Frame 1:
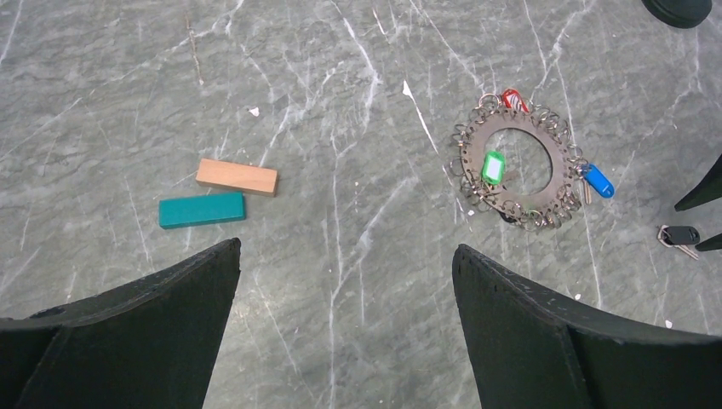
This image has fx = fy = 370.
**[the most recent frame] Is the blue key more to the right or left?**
right

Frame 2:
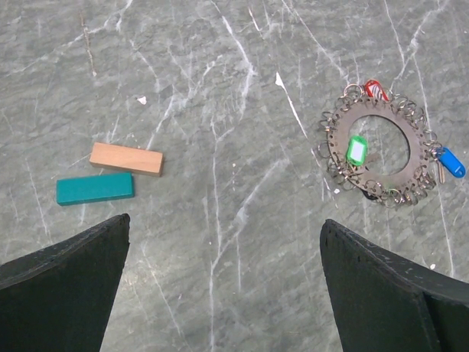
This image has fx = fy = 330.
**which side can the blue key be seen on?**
right

